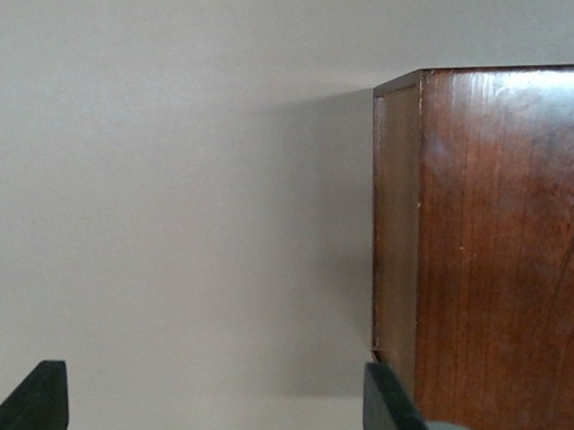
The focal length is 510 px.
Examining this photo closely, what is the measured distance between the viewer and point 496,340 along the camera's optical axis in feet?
1.505

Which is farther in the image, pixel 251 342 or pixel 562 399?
pixel 251 342

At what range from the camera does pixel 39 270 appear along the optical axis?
662mm

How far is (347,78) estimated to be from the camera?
62.6cm

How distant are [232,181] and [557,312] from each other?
0.379 metres

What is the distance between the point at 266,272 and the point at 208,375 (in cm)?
16.7

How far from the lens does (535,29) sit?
2.033 feet

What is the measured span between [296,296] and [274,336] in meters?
0.064

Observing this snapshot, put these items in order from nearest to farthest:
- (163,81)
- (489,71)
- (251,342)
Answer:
(489,71) < (163,81) < (251,342)

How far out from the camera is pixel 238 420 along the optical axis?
70.1 cm

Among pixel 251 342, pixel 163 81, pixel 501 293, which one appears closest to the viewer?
pixel 501 293

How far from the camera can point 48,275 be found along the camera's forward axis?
664 millimetres

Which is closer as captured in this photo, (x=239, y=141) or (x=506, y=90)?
(x=506, y=90)

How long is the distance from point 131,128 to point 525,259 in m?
0.467

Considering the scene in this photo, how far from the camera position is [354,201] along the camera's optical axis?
652 mm

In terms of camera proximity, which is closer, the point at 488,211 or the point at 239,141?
the point at 488,211

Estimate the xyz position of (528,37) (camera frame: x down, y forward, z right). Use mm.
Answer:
(-214, 621, 289)

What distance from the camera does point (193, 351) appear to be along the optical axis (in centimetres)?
68.3

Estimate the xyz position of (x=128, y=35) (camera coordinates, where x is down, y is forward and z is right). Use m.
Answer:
(-0.225, 0.613, -0.199)

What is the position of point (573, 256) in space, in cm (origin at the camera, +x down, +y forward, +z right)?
(3.4, 44.7, 24.1)

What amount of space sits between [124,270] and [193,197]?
13.7 cm

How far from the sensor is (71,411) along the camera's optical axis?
0.697m

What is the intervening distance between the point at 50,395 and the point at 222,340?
0.556 metres
